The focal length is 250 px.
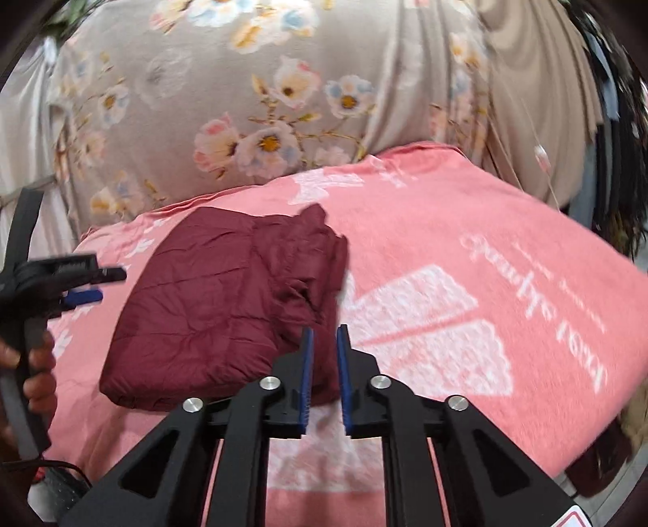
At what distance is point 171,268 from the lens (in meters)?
0.24

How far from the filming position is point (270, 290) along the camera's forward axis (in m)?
0.21

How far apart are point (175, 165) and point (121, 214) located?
1.165 feet

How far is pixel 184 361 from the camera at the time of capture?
0.545ft

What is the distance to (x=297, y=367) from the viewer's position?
8.7cm

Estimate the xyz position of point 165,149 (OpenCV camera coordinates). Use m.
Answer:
(-0.539, -0.409, 0.642)

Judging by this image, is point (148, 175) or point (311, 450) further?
point (148, 175)

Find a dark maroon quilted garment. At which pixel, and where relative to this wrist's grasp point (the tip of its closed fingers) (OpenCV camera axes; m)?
(211, 308), offset (-0.103, -0.004, 0.076)

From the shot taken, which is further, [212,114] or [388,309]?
[212,114]

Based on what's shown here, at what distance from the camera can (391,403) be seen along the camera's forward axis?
6.5cm

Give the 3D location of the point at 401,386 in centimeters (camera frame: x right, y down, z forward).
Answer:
(2.5, 3.7, 7.3)

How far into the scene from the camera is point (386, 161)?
30.35 inches

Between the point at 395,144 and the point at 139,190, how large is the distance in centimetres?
96.4

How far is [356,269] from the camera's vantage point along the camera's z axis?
0.33 m

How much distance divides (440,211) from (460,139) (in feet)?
1.70

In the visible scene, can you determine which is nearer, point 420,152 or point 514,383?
point 514,383

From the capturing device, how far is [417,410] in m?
0.06

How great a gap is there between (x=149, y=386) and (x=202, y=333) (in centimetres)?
7.1

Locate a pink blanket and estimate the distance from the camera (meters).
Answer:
[466, 251], 0.310 meters
